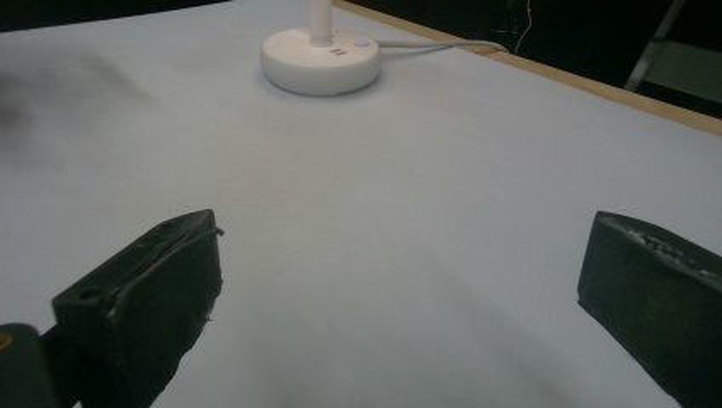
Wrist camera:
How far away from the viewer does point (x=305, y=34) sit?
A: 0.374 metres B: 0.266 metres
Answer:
A: 0.374 metres
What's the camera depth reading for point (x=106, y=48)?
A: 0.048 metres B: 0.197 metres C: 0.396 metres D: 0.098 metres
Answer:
C: 0.396 metres
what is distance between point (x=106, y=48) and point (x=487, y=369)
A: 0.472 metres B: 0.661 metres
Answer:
A: 0.472 metres
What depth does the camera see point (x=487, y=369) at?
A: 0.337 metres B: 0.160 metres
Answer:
B: 0.160 metres
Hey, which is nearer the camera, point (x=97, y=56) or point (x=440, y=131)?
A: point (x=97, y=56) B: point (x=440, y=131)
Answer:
B: point (x=440, y=131)
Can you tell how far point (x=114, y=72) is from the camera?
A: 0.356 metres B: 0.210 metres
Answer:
A: 0.356 metres
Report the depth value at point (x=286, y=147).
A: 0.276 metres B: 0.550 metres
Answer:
A: 0.276 metres
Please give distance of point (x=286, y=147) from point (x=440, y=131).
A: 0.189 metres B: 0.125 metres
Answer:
B: 0.125 metres
